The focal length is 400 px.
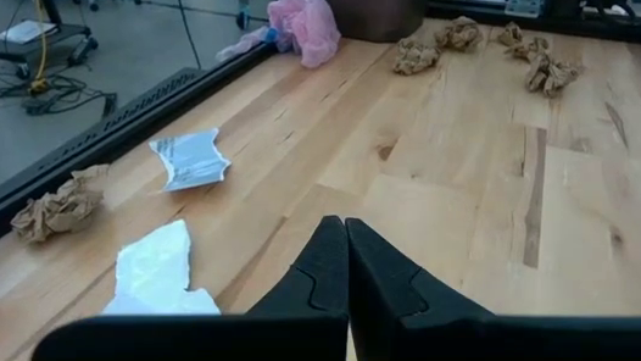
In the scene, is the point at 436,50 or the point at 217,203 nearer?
the point at 217,203

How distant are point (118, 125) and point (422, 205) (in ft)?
1.008

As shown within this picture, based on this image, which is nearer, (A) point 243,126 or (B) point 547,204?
(B) point 547,204

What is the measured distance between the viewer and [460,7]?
67.8 centimetres

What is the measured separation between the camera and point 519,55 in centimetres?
53.3

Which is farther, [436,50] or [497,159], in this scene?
[436,50]

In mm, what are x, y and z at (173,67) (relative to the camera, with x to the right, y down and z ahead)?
(-879, -675, 2320)

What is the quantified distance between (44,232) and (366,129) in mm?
289

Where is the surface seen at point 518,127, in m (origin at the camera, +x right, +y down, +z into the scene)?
(0.198, -0.053, 0.397)

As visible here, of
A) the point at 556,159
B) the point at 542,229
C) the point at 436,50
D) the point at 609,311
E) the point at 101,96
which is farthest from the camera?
the point at 101,96

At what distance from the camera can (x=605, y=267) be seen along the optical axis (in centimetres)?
26.6

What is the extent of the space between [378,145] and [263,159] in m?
0.109

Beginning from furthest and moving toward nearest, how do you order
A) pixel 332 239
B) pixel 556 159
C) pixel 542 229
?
pixel 556 159 → pixel 542 229 → pixel 332 239

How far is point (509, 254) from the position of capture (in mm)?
277

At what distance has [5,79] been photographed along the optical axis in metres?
2.253

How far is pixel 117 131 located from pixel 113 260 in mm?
165

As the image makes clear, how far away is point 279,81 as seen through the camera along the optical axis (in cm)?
48.9

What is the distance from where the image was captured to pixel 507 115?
1.363 feet

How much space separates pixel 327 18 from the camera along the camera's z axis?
563 millimetres

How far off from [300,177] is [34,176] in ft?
0.753

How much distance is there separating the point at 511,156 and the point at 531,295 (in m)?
0.151

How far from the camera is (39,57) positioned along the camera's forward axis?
94.80 inches

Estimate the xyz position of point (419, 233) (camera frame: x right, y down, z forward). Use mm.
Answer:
(73, 39, 293)
